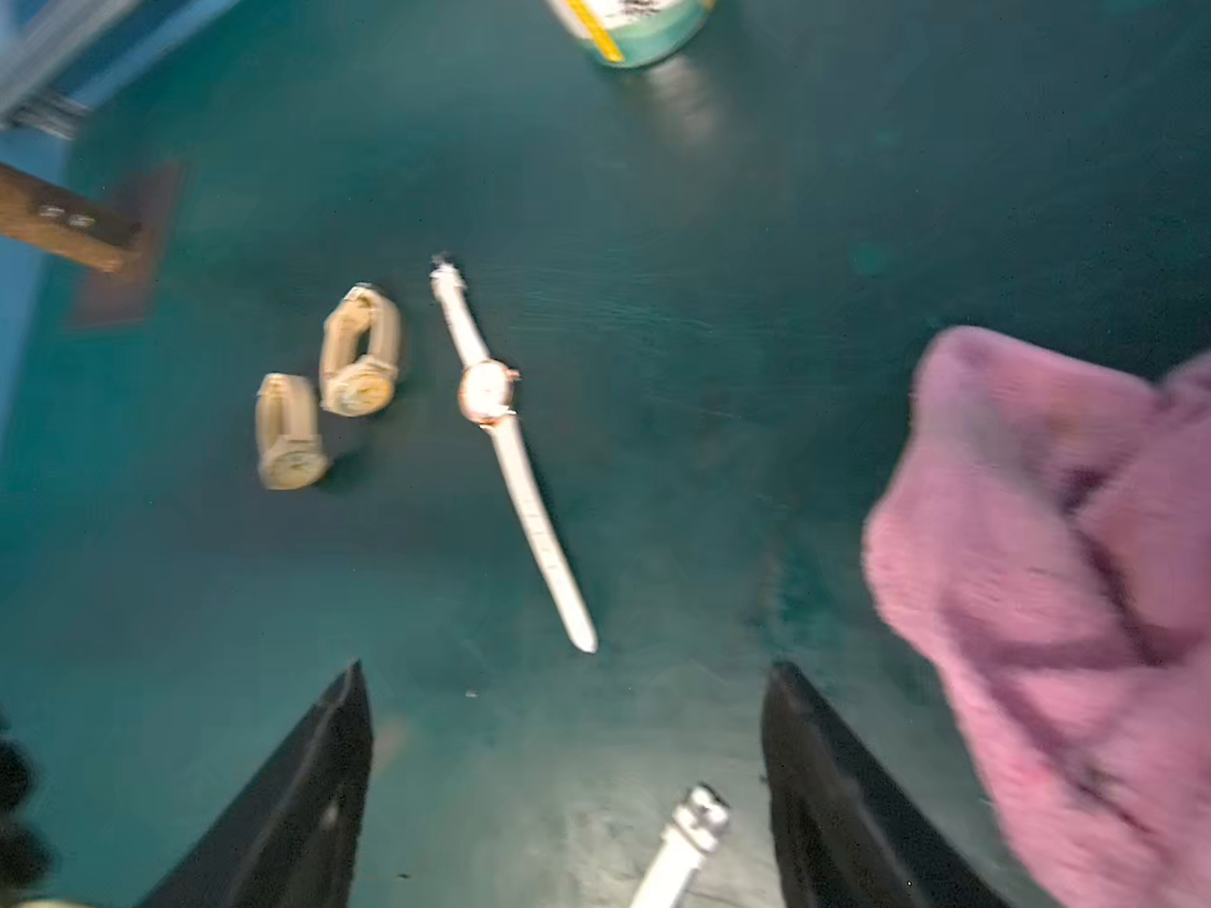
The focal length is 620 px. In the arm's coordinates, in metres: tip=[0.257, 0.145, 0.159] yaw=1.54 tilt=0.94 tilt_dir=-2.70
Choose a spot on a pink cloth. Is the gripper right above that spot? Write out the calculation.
Pink cloth: at (1148, 563)
Where the gripper would land: (784, 652)
Offset right in the image ≈ 0.094 m
Offset up in the image ≈ 0.025 m
Image right, in the arm's axes = (cos(yaw), sin(yaw)) = (cos(1.54), sin(1.54)) = (0.031, 1.000)
Image up, in the arm's axes = (-sin(yaw), cos(yaw)) = (-1.000, 0.031)
Move = offset right × image right + offset up × image up = 0.094 × (0.031, 1.000) + 0.025 × (-1.000, 0.031) = (-0.022, 0.095) m
Goal = tip + move = (0.257, 0.145) + (-0.022, 0.095) = (0.235, 0.240) m
Length of the move = √((-0.022)² + 0.095²) = 0.098 m
Lined up (within 0.02 m)? 0.098 ≥ 0.02, so no
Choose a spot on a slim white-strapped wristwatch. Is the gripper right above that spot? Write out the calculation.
Slim white-strapped wristwatch: at (489, 380)
Where the gripper would land: (784, 652)
Offset right in the image ≈ -0.127 m
Offset up in the image ≈ 0.112 m
Image right, in the arm's axes = (cos(yaw), sin(yaw)) = (cos(1.54), sin(1.54)) = (0.031, 1.000)
Image up, in the arm's axes = (-sin(yaw), cos(yaw)) = (-1.000, 0.031)
Move = offset right × image right + offset up × image up = -0.127 × (0.031, 1.000) + 0.112 × (-1.000, 0.031) = (-0.116, -0.124) m
Goal = tip + move = (0.257, 0.145) + (-0.116, -0.124) = (0.141, 0.021) m
Length of the move = √((-0.116)² + (-0.124)²) = 0.170 m
Lined up (within 0.02 m)? 0.170 ≥ 0.02, so no
